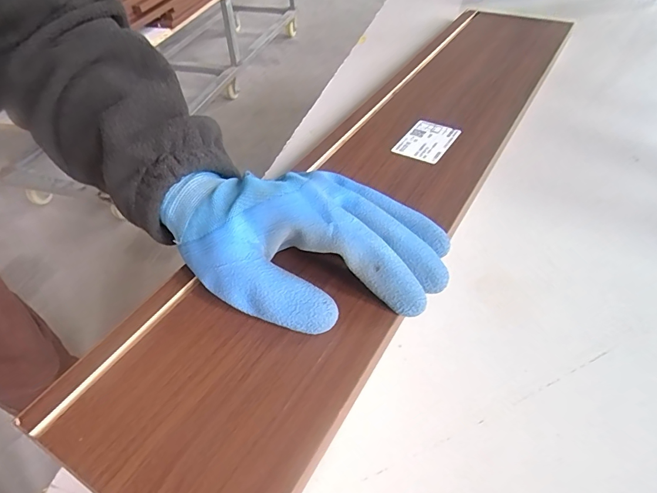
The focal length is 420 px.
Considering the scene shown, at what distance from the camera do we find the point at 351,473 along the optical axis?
0.633 feet

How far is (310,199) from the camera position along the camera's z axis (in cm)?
23.0

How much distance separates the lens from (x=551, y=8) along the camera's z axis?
762mm

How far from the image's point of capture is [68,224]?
5.159 feet

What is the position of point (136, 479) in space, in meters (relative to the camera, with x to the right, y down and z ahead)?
(-0.087, 0.105, 0.176)

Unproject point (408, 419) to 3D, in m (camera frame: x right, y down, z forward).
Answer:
(0.041, 0.091, 0.214)

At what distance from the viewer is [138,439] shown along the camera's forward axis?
189 millimetres

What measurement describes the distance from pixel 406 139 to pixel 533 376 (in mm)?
228

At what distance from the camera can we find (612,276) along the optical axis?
0.287m

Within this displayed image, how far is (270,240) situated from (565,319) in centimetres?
18.4

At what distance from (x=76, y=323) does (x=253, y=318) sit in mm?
1383

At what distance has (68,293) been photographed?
1.399m

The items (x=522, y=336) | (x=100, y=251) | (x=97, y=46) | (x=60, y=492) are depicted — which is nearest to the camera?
(x=60, y=492)

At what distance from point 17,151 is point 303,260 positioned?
174.9 centimetres

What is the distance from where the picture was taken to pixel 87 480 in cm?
17.5

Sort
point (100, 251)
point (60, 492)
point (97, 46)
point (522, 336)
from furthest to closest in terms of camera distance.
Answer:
point (100, 251) > point (97, 46) > point (522, 336) > point (60, 492)

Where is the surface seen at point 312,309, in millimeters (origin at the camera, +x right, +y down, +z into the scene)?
(-9, 34, 220)

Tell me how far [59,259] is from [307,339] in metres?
1.574

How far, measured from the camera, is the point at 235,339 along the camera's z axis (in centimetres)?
23.1

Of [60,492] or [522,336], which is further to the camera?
[522,336]

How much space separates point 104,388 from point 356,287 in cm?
15.1
